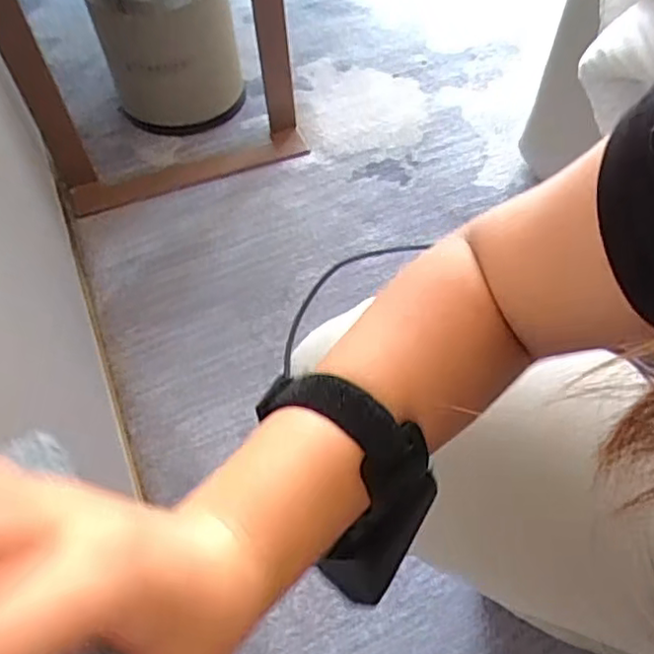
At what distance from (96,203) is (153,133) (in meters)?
0.200

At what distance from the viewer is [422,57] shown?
1.418m

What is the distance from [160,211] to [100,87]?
1.642ft

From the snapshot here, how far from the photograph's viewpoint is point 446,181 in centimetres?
114.6

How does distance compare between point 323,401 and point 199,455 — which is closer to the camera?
point 323,401

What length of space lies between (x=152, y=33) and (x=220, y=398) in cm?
61.1

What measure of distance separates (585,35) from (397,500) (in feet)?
3.191

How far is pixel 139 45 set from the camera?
1106 mm

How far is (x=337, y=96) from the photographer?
1.299m

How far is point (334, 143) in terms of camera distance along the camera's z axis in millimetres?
1205

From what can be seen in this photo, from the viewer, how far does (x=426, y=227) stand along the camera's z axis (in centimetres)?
106.3

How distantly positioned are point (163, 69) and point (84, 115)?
199 mm

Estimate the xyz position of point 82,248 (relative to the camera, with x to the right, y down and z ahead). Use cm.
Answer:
(-38.0, -12.4, 105.8)

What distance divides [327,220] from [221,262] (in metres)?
0.188

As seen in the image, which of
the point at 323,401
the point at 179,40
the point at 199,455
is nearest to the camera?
the point at 323,401

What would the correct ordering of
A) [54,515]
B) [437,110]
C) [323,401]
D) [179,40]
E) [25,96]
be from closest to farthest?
[54,515]
[323,401]
[25,96]
[179,40]
[437,110]

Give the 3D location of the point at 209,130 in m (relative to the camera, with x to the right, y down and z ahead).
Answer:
(-0.216, -0.364, 1.228)

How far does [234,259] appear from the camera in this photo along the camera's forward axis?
1.036 meters

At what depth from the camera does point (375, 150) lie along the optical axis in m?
1.194

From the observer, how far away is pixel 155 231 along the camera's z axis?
1066 millimetres

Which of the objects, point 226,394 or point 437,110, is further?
point 437,110

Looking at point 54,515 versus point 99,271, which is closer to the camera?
point 54,515

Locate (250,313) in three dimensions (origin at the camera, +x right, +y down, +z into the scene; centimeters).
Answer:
(-11.2, -2.1, 97.7)
